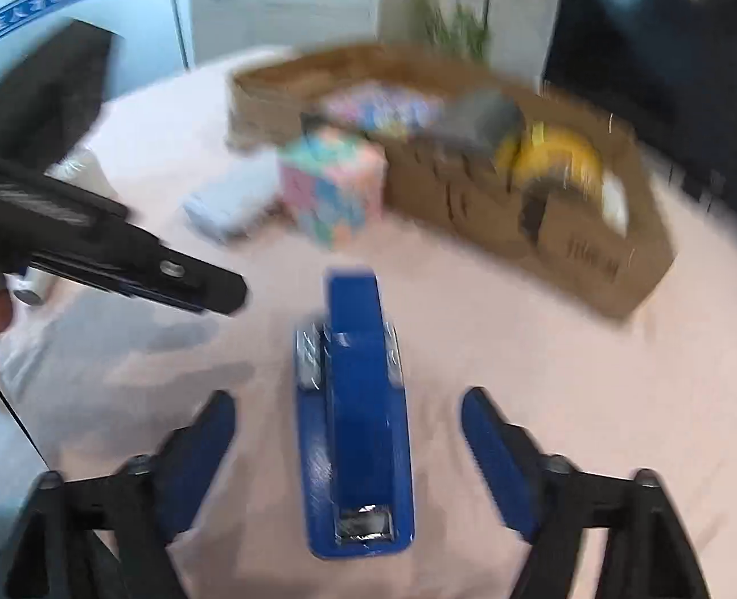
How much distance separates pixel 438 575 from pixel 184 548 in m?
0.136

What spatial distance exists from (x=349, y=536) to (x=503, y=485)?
7.0 cm

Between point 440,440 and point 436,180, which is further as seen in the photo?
point 436,180

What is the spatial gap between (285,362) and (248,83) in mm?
358

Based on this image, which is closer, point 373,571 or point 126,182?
point 373,571

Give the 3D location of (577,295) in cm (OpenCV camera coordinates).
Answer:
(17.8, -0.3, 26.1)

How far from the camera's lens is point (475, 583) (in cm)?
13.8

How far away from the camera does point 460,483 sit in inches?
6.81

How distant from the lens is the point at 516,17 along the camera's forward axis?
755 millimetres

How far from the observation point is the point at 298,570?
137 millimetres

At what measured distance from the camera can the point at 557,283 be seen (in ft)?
0.868

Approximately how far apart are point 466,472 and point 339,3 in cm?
105.4

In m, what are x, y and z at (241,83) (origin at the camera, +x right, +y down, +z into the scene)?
(-0.152, -0.265, 0.351)

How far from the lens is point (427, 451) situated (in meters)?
0.182

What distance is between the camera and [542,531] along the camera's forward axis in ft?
0.175

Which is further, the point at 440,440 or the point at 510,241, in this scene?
the point at 510,241

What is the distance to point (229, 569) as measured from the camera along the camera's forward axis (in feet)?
0.429
